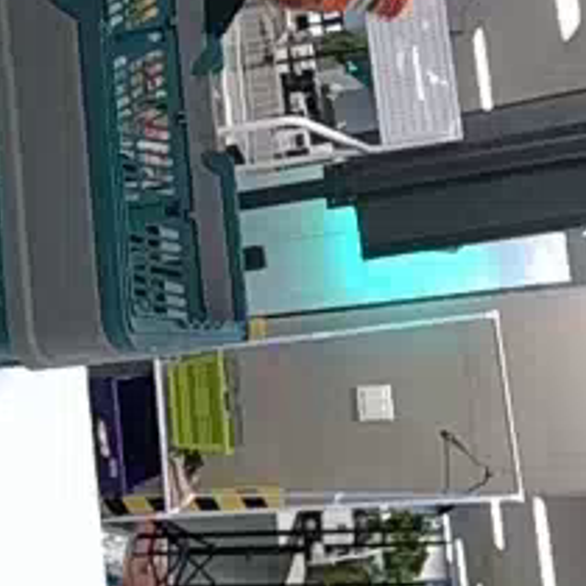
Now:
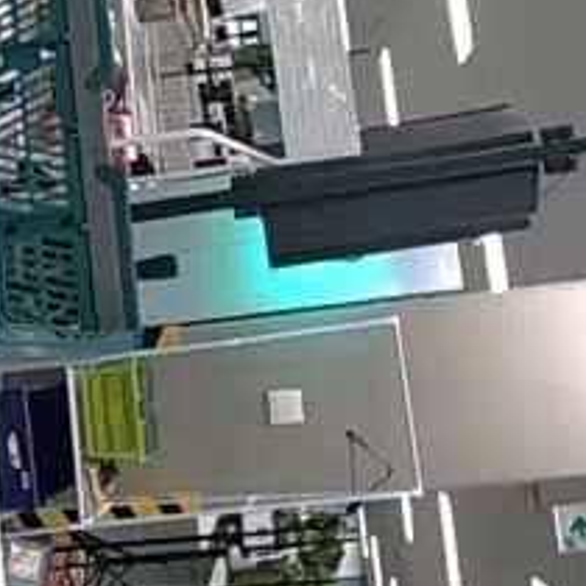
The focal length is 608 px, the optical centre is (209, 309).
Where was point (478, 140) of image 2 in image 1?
out of view
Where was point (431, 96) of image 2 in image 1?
[529, 77]
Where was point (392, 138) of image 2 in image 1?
[494, 121]
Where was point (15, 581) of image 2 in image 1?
[102, 566]
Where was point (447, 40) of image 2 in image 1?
[551, 15]
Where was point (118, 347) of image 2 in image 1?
[227, 338]
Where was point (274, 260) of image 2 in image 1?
[366, 252]
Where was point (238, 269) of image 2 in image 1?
[327, 261]
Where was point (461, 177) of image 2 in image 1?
[575, 160]
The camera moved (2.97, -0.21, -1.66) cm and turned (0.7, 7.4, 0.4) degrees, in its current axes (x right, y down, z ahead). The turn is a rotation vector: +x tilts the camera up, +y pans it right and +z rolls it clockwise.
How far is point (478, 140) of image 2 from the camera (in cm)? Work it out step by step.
Same point in image 1: out of view, so can't triangulate
Estimated depth ≈ 153.2 cm
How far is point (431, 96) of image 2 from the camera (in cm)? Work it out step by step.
Same point in image 1: (529, 77)
Lens distortion: small
Corrected for the turn = (529, 77) rotated by (-0.7, -7.4, -0.4) degrees = (432, 96)
Disparity in x = 432 − 431 = 1 px, too small to triangulate
Estimated depth ≈ 487.8 cm
